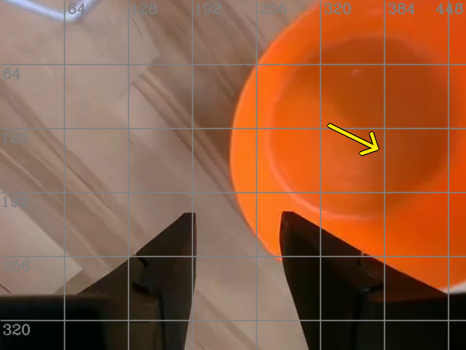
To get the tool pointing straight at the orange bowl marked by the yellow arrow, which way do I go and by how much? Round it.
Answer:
Slide 7 cm right and 1 cm up.
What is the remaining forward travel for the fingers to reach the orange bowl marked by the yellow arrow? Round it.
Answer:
It's 6 cm.
